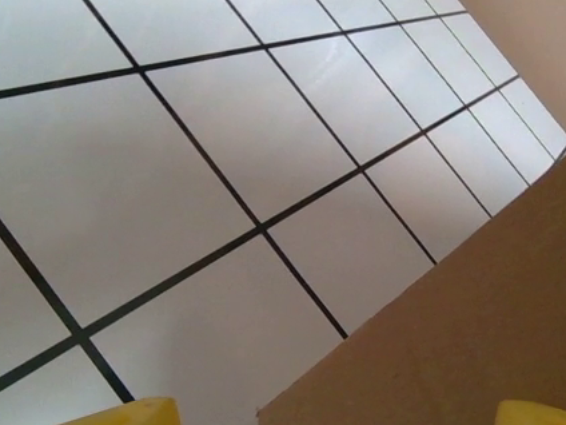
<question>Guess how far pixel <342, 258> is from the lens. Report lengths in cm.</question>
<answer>Maybe 27.9 centimetres.</answer>
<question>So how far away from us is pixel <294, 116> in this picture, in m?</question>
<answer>Somewhere near 0.322 metres.</answer>
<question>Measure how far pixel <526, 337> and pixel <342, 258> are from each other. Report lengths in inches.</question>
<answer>Roughly 6.8 inches in a straight line.</answer>
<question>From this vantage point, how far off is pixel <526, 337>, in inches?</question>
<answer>4.2 inches from the camera.</answer>
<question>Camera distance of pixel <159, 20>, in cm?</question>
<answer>It's about 30.0 centimetres away.</answer>
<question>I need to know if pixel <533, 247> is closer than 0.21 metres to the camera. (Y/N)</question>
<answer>Y</answer>
